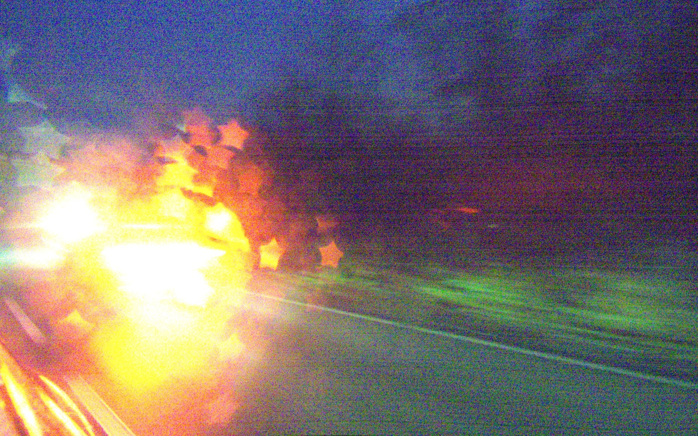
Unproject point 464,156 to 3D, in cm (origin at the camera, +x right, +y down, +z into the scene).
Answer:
(360, -176, 1081)

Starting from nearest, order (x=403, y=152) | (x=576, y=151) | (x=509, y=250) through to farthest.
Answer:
(x=576, y=151)
(x=509, y=250)
(x=403, y=152)

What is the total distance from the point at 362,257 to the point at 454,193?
333cm

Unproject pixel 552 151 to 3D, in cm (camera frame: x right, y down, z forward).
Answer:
(529, -161, 922)

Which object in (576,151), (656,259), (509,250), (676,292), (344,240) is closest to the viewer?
(676,292)

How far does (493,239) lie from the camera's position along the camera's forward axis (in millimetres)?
9421

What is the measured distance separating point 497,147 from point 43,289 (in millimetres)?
12275

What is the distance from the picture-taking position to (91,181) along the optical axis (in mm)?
28481

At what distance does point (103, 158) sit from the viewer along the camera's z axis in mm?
28647

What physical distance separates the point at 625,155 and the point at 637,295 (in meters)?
3.72

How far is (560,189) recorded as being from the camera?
9.54m

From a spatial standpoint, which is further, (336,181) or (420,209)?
(336,181)

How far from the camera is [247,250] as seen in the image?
607 centimetres

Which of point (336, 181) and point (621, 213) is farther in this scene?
point (336, 181)

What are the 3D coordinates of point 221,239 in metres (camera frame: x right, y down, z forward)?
(-2.15, 0.38, 6.42)

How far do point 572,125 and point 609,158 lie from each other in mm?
1157

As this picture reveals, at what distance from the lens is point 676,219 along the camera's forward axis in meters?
7.70

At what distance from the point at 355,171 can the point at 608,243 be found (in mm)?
8395

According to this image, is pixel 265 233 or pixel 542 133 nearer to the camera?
pixel 542 133

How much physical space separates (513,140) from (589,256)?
3439mm

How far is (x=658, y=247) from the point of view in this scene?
7345 millimetres

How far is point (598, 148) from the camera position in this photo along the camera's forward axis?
29.4ft

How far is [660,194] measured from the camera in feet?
26.0
